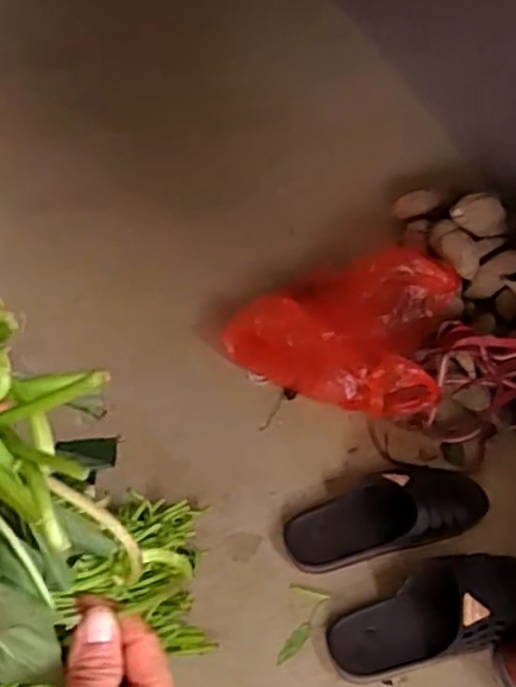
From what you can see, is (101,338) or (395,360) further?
(101,338)

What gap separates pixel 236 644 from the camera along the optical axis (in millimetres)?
823

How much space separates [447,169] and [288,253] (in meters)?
0.352

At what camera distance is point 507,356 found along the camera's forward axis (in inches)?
41.33

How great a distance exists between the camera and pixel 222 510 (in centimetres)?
94.3

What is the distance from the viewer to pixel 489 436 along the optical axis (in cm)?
105.3

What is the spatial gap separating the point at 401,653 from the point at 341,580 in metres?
0.115

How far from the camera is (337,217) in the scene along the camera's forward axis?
1.512 metres

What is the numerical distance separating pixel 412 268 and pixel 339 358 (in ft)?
0.557

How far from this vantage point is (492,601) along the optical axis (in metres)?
0.827

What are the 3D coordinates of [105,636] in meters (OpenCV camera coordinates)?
(-0.067, 0.130, 0.326)

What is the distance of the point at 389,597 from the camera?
33.46 inches

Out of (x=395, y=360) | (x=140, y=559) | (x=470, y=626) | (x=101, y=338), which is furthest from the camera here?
(x=101, y=338)

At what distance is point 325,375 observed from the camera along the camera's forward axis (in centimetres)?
105.6

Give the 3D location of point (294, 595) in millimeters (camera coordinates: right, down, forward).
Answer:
(44, 298, 869)

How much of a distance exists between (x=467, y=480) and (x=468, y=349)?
0.191 m

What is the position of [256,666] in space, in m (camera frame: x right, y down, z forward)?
(-0.001, 0.356, 0.805)

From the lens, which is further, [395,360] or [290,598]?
[395,360]

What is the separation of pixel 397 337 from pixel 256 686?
1.923 ft

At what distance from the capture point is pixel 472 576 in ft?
2.756

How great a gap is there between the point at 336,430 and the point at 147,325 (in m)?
0.324

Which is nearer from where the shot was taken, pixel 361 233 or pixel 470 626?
pixel 470 626

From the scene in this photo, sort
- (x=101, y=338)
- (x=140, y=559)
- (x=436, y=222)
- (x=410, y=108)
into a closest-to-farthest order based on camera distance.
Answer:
1. (x=140, y=559)
2. (x=101, y=338)
3. (x=436, y=222)
4. (x=410, y=108)
